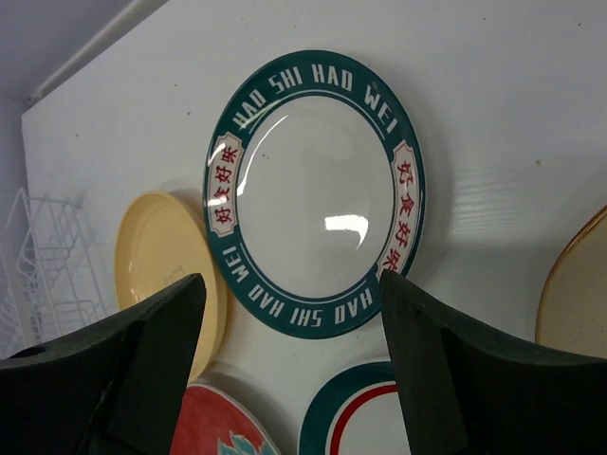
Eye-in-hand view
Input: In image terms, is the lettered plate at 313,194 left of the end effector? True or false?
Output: False
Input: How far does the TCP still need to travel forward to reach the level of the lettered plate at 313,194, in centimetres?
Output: 11.7 centimetres.
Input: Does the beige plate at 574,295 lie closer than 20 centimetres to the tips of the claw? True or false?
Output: True
